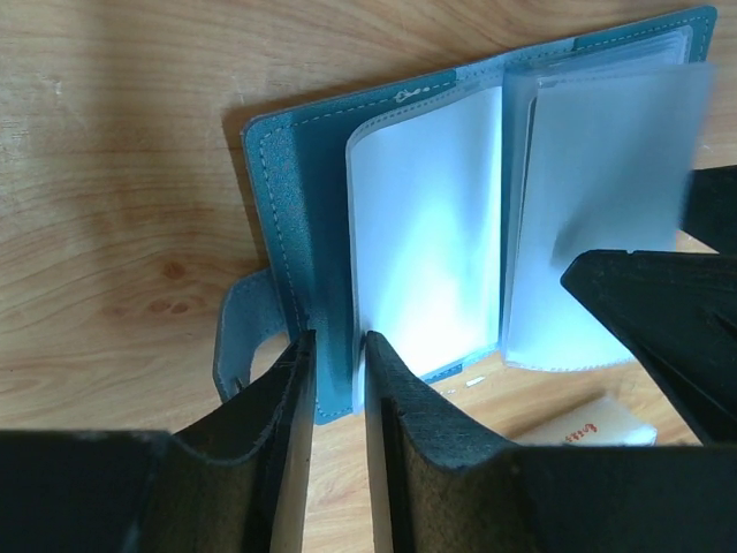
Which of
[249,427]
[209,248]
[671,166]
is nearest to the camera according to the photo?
[249,427]

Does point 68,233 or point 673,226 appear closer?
point 68,233

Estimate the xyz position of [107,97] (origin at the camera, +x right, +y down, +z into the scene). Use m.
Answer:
(-0.056, -0.039, 0.104)

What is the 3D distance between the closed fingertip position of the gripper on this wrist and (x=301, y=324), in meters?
0.013

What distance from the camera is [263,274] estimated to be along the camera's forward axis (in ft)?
0.449

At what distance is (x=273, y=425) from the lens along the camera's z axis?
0.078m

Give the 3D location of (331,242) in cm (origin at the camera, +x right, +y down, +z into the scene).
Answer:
(-1.1, -0.9, 13.8)

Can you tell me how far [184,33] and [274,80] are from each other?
0.022 m

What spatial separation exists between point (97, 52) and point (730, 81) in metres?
0.212

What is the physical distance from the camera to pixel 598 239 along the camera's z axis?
0.504 ft

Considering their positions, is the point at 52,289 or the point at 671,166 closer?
the point at 52,289

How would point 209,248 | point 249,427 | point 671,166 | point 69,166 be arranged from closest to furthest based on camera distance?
point 249,427, point 69,166, point 209,248, point 671,166

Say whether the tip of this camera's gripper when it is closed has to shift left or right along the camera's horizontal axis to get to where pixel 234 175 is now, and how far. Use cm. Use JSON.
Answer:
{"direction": "left", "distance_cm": 2.5}

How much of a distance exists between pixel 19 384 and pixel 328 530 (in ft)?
0.433

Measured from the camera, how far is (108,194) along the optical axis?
11.2 centimetres

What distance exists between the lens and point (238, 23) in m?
0.110

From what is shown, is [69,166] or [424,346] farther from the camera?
[424,346]

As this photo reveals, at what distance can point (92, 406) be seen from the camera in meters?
0.132

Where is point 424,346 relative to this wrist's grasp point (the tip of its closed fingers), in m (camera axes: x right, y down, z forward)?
(0.027, 0.004, 0.015)

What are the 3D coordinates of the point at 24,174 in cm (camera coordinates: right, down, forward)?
(-7.4, -2.2, 10.3)

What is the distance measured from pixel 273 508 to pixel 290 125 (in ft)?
0.299

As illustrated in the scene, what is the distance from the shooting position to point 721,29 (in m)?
0.176

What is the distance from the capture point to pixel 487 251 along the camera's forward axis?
0.158 metres

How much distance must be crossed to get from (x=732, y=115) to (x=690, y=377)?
0.128 m

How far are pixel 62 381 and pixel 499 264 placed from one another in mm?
131

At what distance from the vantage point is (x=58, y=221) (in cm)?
11.0

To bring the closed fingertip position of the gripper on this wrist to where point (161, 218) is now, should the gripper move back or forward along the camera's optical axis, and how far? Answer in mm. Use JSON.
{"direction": "back", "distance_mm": 29}
